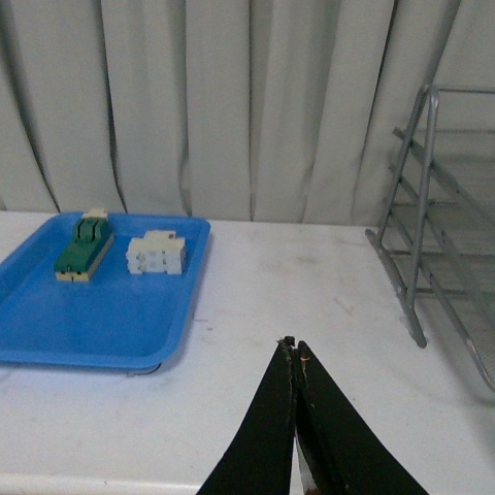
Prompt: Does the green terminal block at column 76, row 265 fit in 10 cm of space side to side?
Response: yes

